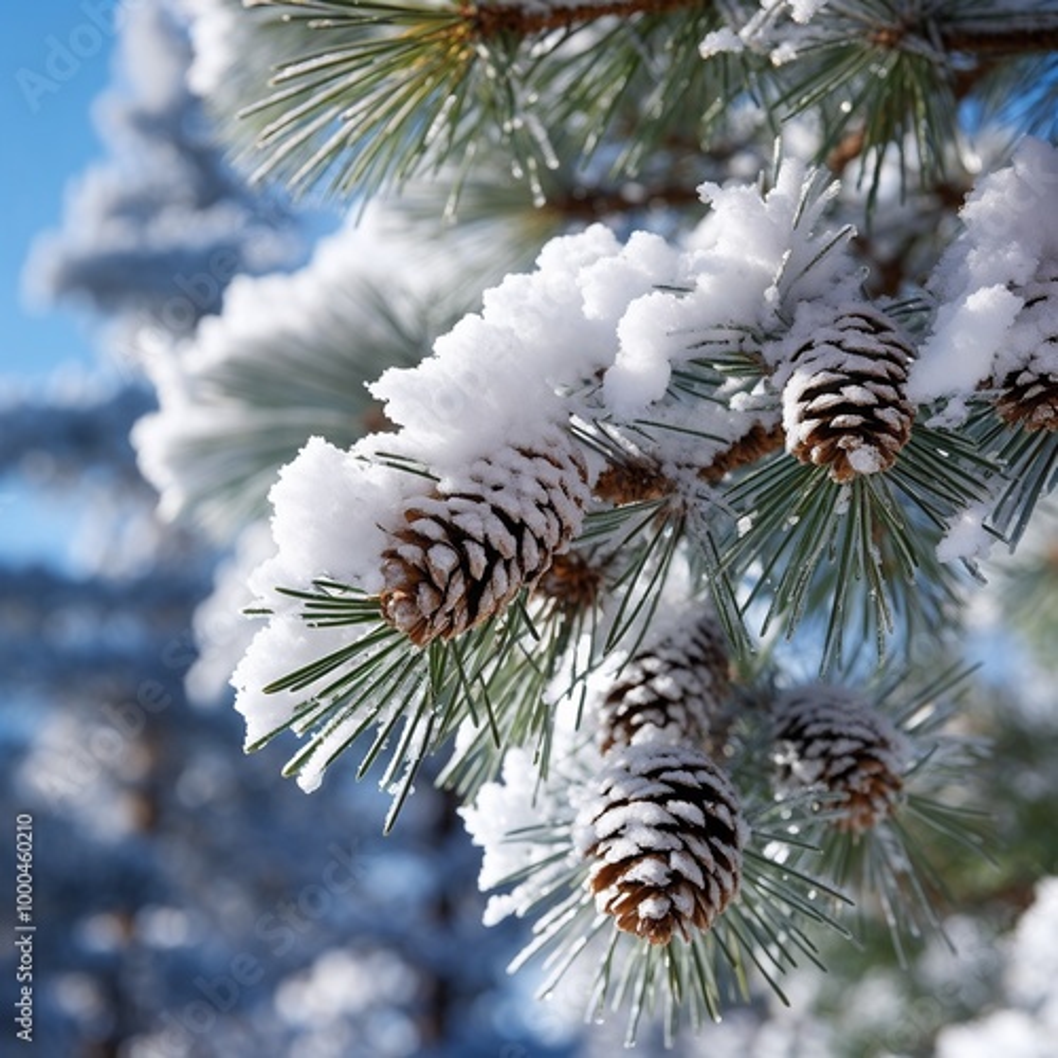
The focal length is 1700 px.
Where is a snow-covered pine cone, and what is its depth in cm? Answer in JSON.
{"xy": [483, 538], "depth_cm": 43.4}
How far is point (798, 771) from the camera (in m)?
0.501
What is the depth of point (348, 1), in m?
0.531
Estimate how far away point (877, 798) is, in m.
0.501
